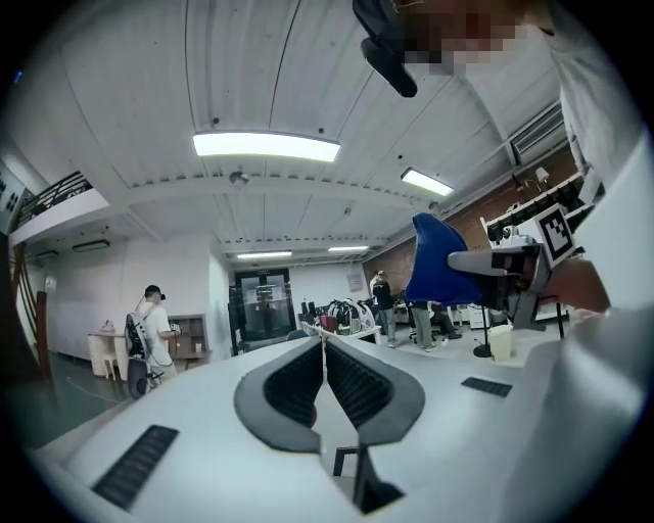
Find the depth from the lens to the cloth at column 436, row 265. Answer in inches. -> It's roughly 6.8 in from the lens.
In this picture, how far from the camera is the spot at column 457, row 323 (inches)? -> About 115.2 in from the camera.
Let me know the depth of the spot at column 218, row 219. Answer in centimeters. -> The spot at column 218, row 219 sits about 235.1 cm away.
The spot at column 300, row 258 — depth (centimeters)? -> Roughly 482.2 cm from the viewpoint.
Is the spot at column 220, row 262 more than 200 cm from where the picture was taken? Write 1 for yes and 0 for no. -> 1
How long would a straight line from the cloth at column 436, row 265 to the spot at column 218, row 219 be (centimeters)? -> About 305.6 cm, straight-line.
